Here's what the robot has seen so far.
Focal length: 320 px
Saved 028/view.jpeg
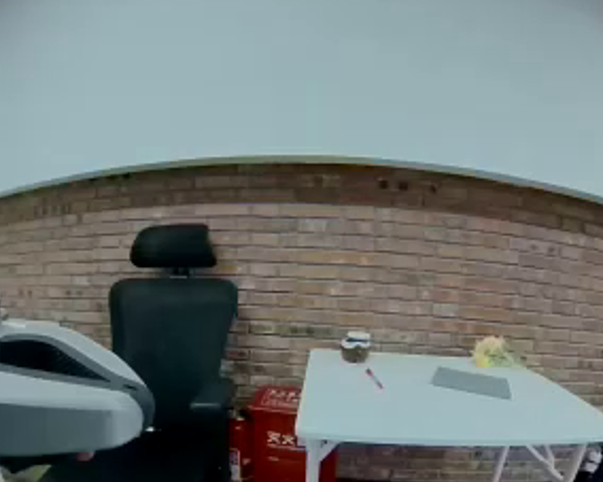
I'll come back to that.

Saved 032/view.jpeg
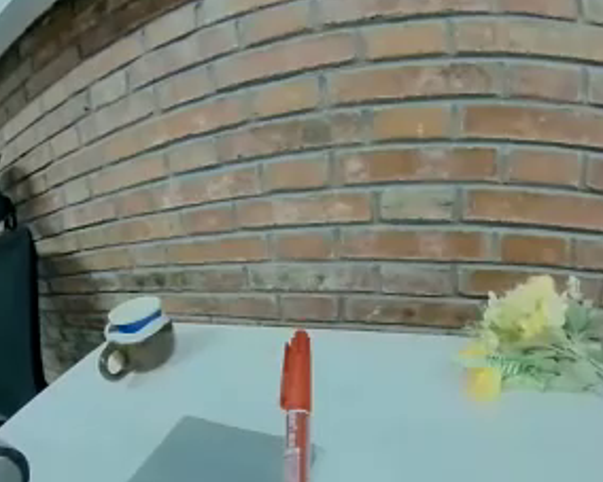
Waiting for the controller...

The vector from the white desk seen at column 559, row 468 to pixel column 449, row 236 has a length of 13.8 inches.
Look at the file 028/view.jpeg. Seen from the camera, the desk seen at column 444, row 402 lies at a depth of 26.3 inches.
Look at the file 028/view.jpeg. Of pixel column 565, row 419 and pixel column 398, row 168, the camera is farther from pixel column 398, row 168.
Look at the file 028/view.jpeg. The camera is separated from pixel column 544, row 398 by 27.0 inches.
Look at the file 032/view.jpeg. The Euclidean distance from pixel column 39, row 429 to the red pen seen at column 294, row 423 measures 16.3 inches.
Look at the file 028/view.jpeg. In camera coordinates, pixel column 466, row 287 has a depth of 47.2 inches.
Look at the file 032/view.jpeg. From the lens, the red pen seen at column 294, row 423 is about 4.4 inches away.
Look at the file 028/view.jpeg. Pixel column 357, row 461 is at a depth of 46.6 inches.
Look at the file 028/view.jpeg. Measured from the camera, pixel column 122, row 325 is 43.5 inches away.
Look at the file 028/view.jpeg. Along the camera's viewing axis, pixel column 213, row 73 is 48.2 inches out.
